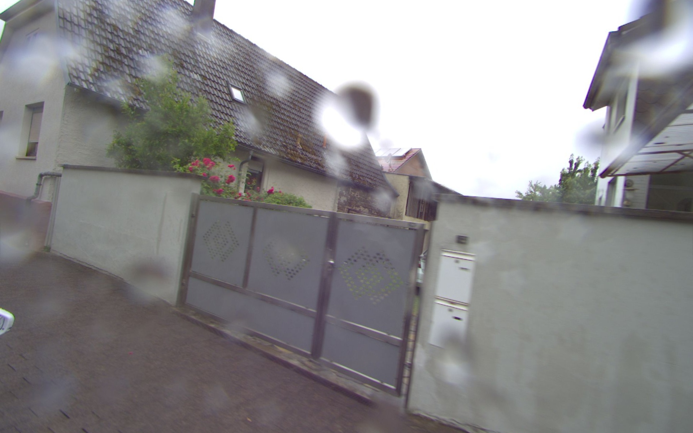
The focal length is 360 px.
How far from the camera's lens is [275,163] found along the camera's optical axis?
488 inches

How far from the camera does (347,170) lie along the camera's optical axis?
15.6 meters

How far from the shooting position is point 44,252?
7581 millimetres

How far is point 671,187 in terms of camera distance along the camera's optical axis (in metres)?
7.87

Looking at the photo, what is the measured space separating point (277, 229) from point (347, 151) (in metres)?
13.2

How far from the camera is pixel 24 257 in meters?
6.94

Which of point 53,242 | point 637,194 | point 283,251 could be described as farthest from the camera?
point 53,242

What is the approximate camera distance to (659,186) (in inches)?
300

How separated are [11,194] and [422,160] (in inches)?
1276

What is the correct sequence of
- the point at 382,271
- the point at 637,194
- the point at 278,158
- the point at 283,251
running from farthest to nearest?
1. the point at 278,158
2. the point at 637,194
3. the point at 283,251
4. the point at 382,271

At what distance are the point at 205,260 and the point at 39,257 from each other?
4.78 meters

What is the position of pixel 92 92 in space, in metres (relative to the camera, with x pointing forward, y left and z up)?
(7.66, 5.49, 2.78)

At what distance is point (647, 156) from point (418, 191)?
13.3 metres

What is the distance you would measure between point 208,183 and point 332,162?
390 inches

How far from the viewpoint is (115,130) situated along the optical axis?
8.54 m

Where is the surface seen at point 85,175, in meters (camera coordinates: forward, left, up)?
(6.94, 5.12, 0.95)

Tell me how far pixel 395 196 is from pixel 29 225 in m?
13.9

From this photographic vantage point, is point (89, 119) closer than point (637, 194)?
No

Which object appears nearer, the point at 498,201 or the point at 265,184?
the point at 498,201

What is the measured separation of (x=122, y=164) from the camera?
7682mm

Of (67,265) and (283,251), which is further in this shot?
(67,265)

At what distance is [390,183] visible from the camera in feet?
60.1

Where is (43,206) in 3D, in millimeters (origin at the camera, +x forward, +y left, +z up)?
(7672, 6566, 397)
